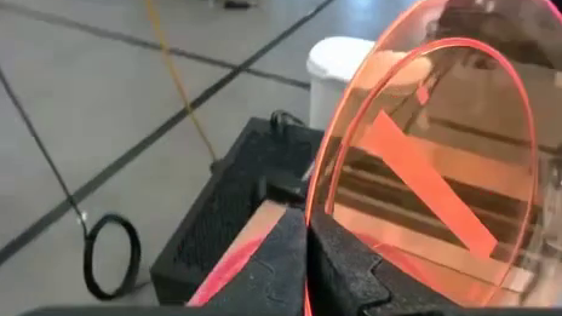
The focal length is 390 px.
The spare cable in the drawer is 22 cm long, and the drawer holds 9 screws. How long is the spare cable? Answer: 22 cm
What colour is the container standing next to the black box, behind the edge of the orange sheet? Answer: White
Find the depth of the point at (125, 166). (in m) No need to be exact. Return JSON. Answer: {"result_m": 1.9}
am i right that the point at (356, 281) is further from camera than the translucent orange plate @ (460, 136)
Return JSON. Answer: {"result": false}
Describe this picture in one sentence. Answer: Dark gripper fingers are at a see-through orange sheet with a bright orange strip on it, with a black box, a white container and a black ring on a pale surface with dark lines.
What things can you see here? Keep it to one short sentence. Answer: A clear orange sheet with rounded edges, a black box, a white container, a black ring, a yellow cord and dark gripper fingers.
